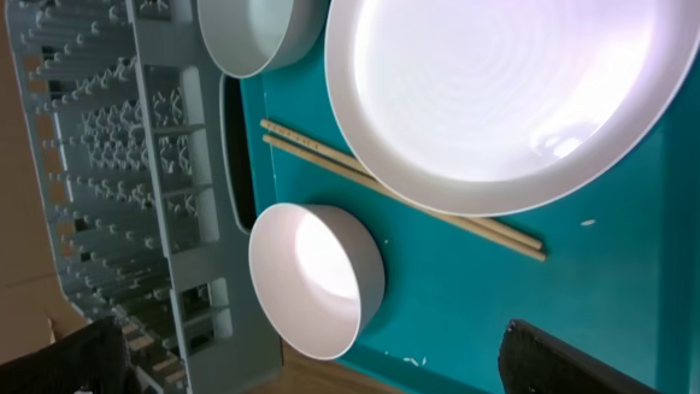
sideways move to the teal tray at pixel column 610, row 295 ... Right by 6 in.
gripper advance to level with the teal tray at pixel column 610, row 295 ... 3 in.
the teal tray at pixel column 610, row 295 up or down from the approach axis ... Down.
